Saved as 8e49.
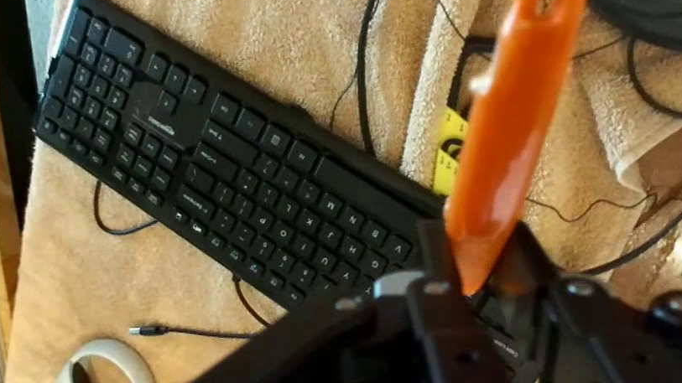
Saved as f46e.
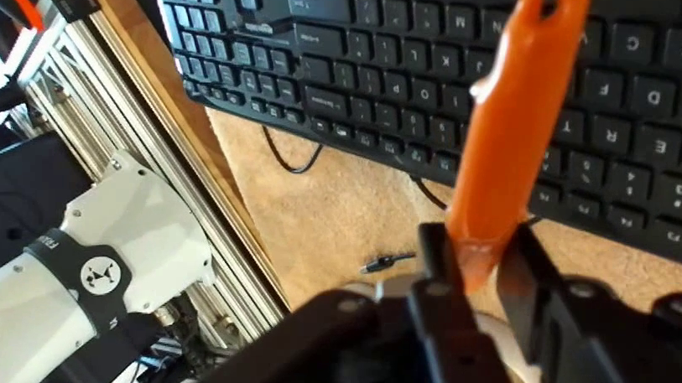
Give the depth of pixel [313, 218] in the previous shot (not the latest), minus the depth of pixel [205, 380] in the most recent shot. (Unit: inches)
13.4 in.
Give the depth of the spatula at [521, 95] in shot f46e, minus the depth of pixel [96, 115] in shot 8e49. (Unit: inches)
-15.1 in.
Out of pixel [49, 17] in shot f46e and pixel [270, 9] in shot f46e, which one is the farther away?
Pixel [49, 17] in shot f46e.
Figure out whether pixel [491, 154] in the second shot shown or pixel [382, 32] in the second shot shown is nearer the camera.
Pixel [491, 154] in the second shot shown.
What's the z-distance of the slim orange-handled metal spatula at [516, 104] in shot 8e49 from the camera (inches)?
5.0 in.
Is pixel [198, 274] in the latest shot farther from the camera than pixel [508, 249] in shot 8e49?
Yes.
